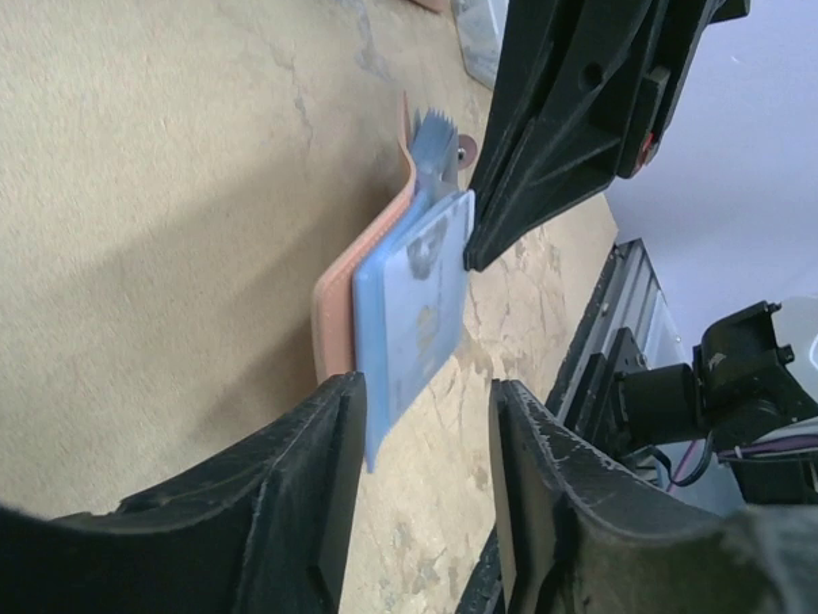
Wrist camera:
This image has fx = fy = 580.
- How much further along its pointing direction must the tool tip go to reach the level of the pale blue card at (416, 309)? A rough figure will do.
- approximately 2 in
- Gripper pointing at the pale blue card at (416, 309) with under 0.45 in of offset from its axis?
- nope
